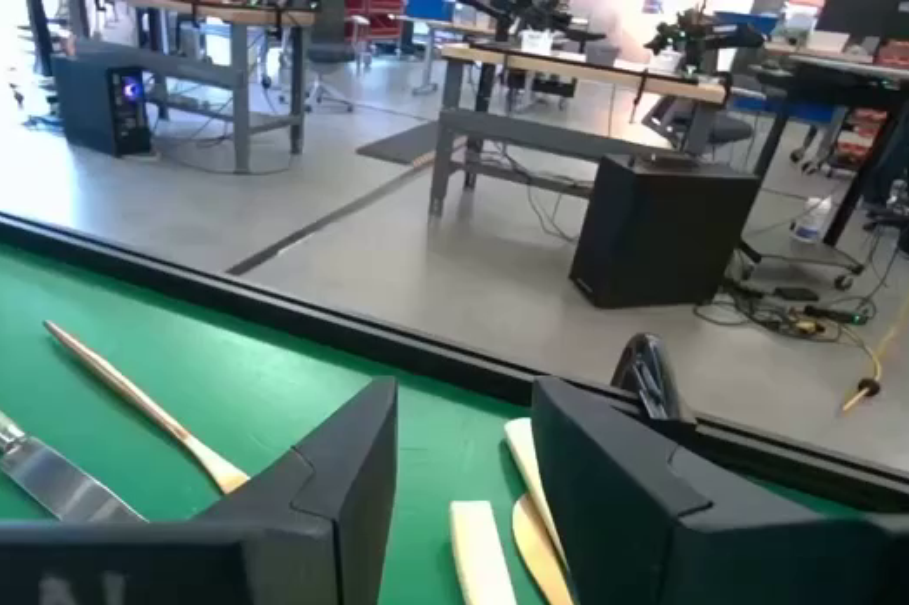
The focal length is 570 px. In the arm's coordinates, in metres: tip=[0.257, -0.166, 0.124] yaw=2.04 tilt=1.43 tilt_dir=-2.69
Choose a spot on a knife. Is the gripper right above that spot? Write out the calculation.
Knife: at (54, 480)
Spot straight below the gripper: below the picture
Gap right in the picture ≈ -0.161 m
Gap up in the picture ≈ 0.088 m
Picture right, in the arm's axes = (cos(yaw), sin(yaw)) = (cos(2.04), sin(2.04)) = (-0.452, 0.892)
Picture up, in the arm's axes = (-sin(yaw), cos(yaw)) = (-0.892, -0.452)
Move = gap right × picture right + gap up × picture up = -0.161 × (-0.452, 0.892) + 0.088 × (-0.892, -0.452) = (-0.006, -0.183) m
Target = tip + move = (0.257, -0.166) + (-0.006, -0.183) = (0.251, -0.349) m
Length of the move = √((-0.006)² + (-0.183)²) = 0.183 m
Lined up (within 0.02 m)? 0.183 ≥ 0.02, so no
